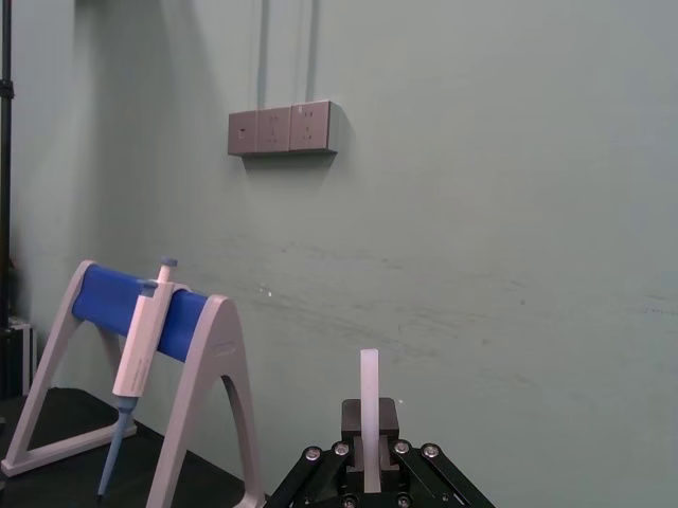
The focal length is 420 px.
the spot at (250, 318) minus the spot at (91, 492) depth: 40.1 centimetres.
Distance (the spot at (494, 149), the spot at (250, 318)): 59.2 centimetres.
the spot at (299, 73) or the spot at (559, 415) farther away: The spot at (299, 73).
